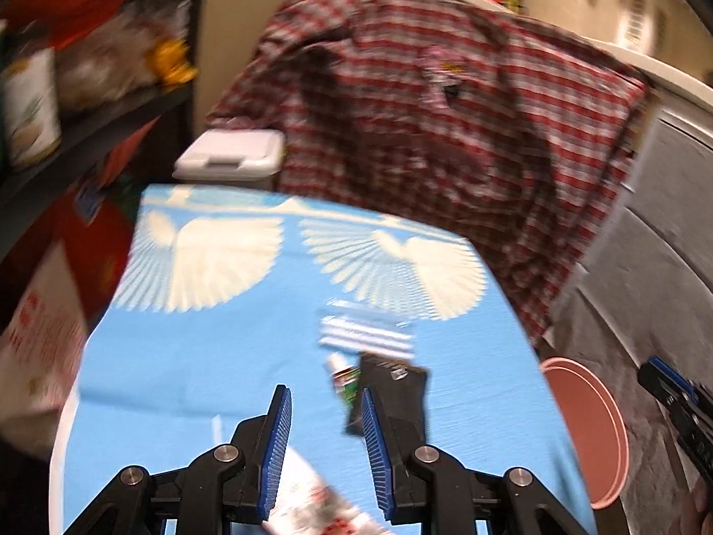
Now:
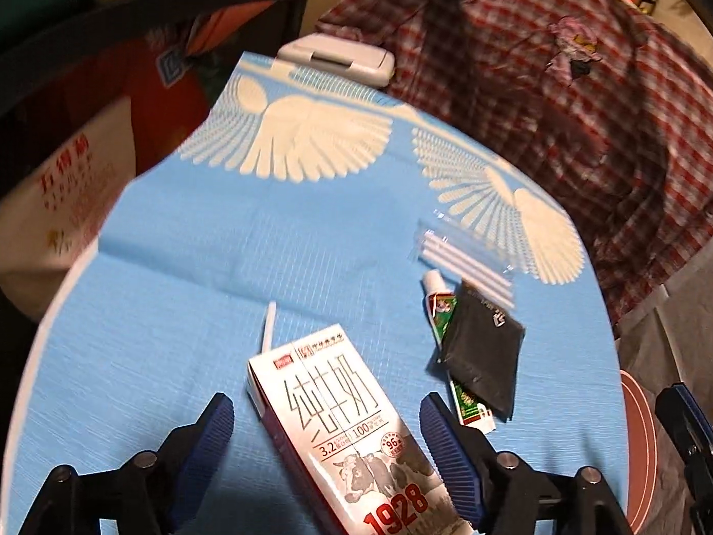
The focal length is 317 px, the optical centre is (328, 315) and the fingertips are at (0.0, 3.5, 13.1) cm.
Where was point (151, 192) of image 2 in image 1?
[104, 348]
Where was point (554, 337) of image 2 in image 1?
[459, 366]
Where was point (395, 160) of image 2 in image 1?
[289, 259]
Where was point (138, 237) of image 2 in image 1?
[106, 386]
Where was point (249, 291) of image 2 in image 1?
[197, 409]
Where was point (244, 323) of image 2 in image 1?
[199, 434]
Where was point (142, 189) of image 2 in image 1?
[98, 346]
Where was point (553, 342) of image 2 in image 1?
[459, 371]
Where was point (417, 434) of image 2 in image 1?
[336, 481]
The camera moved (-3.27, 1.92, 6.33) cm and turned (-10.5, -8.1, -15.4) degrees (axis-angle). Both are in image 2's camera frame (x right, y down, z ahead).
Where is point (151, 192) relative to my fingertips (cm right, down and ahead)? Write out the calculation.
In image 1: (104, 348)
Lens distortion: too large to triangulate
Depth by eye ≈ 18.1 cm
Right of the camera ≈ -12.1 cm
Down from the camera ≈ -8.4 cm
From the fingertips = (right, down, depth) - fingertips = (-12.1, -8.4, 18.1) - (0.0, 3.5, 13.1) = (-12.1, -11.9, 5.0) cm
Between the fingers? no
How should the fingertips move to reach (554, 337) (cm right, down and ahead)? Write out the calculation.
In image 1: (459, 366)
Lens distortion: too large to triangulate
Depth by eye ≈ 22.6 cm
Right of the camera ≈ 19.9 cm
Down from the camera ≈ 1.9 cm
From the fingertips = (right, down, depth) - fingertips = (19.9, 1.9, 22.6) - (0.0, 3.5, 13.1) = (19.9, -1.6, 9.5) cm
Between the fingers? no
